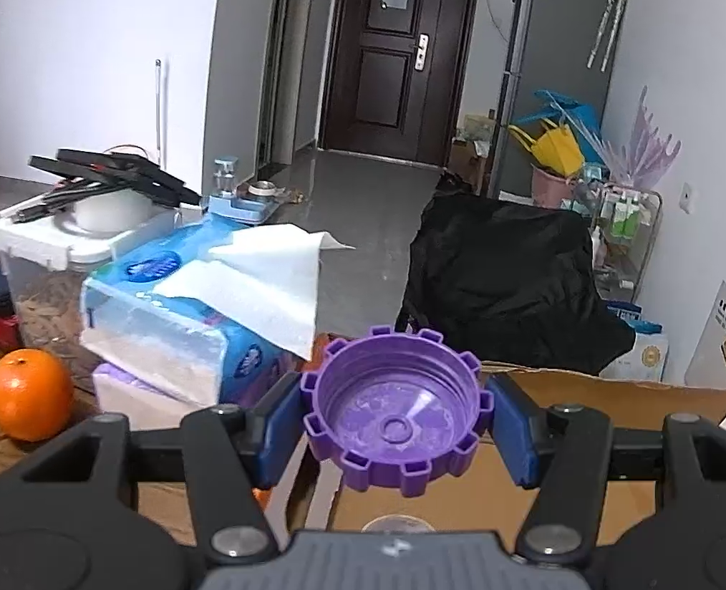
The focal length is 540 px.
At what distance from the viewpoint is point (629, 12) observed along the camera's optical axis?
7.283 ft

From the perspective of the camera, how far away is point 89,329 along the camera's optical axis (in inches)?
11.60

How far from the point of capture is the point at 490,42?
4.079 m

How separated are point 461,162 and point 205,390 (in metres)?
4.098

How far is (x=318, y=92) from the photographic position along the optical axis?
437.6 centimetres

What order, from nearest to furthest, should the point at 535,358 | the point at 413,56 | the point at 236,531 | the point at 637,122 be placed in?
the point at 236,531
the point at 535,358
the point at 637,122
the point at 413,56

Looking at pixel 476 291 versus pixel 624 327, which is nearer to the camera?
pixel 624 327

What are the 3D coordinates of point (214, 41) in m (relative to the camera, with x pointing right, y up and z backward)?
(-0.749, 1.226, -2.349)

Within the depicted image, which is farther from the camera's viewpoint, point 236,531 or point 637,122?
point 637,122

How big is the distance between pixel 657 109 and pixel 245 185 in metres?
2.195

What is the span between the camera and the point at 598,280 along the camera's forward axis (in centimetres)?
191.2

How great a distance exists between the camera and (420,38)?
415.8cm

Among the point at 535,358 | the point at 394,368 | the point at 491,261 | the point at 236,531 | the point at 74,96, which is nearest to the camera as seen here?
the point at 236,531

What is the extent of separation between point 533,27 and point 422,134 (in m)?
2.070

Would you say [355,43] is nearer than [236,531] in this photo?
No

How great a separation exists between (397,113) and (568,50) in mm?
2149

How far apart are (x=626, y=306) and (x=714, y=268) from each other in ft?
1.669

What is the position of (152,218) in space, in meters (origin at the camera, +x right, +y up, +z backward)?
(-0.151, 0.052, -0.361)

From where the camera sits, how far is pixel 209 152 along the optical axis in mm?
2634

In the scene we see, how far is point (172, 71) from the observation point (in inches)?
93.82

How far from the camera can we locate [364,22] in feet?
13.679

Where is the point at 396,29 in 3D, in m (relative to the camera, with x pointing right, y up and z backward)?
(0.260, 2.247, -4.159)

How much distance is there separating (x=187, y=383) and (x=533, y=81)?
9.137ft
